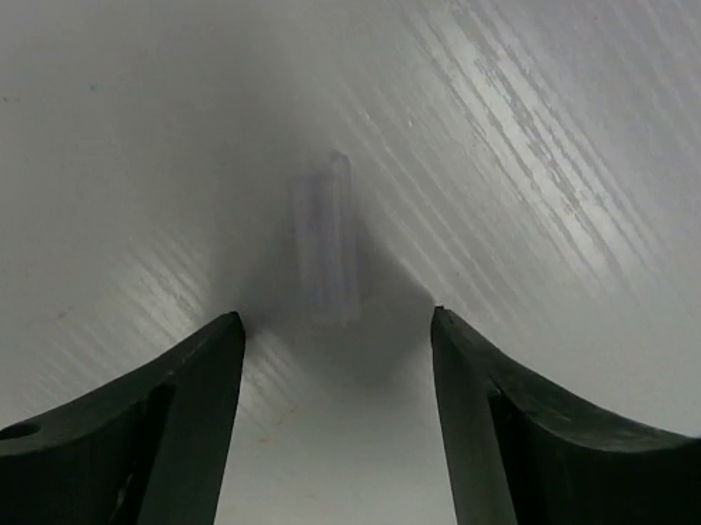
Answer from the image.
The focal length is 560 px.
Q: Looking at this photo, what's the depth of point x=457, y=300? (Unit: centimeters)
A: 15.2
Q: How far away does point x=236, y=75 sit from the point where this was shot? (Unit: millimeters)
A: 132
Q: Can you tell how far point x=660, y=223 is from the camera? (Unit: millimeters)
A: 147
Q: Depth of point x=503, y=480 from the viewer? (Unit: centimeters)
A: 7.8
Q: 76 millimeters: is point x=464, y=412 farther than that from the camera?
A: Yep.
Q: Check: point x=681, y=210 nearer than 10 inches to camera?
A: Yep.
